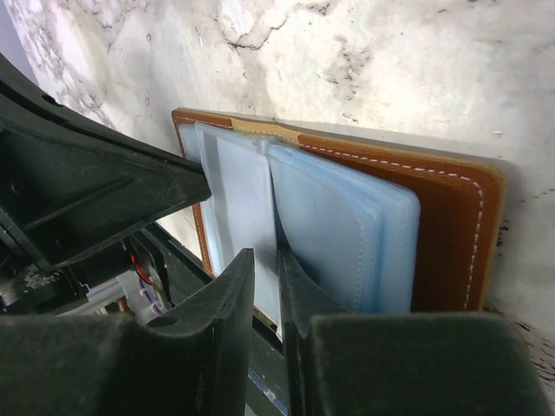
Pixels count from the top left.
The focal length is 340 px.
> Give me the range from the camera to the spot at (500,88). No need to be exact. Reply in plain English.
7 centimeters or so.
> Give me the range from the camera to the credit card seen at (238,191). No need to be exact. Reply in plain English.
15 centimeters or so.
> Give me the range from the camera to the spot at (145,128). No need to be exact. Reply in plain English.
23 centimeters or so.
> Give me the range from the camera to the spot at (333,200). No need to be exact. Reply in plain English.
10 centimeters or so.
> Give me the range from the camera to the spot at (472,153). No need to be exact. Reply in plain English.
8 centimeters or so.
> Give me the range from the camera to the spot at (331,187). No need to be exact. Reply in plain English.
10 centimeters or so.
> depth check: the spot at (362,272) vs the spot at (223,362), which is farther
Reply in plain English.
The spot at (362,272) is deeper.
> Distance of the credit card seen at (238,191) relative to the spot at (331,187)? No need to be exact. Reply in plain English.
Straight line: 6 centimeters.
